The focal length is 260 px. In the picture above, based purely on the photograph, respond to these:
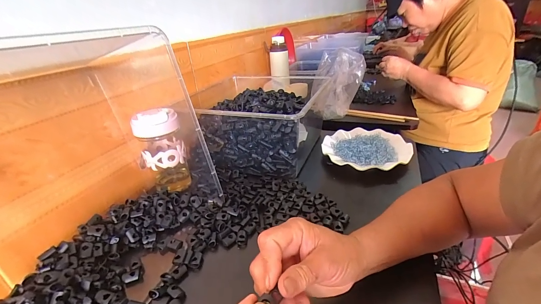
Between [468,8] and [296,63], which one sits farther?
[296,63]

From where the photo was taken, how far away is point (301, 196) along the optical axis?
46.8 cm

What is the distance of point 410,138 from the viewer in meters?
0.964

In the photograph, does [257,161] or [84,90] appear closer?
[84,90]

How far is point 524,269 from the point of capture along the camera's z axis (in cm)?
21.0

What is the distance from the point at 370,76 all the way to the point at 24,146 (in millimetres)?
1343

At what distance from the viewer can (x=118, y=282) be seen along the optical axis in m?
0.328

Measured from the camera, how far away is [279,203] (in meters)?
0.451

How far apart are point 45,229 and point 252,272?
1.076 feet

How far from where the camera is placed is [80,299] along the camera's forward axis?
0.966ft

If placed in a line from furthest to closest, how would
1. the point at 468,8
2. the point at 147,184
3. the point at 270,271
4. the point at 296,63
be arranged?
the point at 296,63
the point at 468,8
the point at 147,184
the point at 270,271

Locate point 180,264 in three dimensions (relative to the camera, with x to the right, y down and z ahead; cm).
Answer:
(-11.9, 15.0, 34.9)

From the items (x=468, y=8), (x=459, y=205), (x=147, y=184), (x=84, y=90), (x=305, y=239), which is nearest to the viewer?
(x=305, y=239)

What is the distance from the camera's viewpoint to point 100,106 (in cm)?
42.3

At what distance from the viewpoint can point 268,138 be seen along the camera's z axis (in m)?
0.483

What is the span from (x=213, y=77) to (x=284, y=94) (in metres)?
0.237

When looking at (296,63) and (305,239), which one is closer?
(305,239)

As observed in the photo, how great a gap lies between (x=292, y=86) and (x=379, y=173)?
0.555 meters

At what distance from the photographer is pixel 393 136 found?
0.601 m

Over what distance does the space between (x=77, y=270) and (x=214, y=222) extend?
0.179 meters

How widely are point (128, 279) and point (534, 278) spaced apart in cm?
40.5

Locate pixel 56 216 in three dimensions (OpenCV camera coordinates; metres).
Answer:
(-0.313, 0.095, 0.385)

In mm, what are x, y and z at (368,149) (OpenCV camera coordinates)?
(205, -5, 551)
